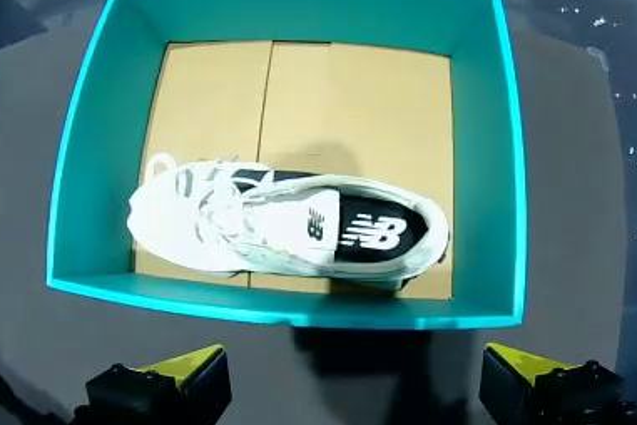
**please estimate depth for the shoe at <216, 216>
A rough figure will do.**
It's about 0.27 m away.

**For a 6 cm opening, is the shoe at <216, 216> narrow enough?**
no

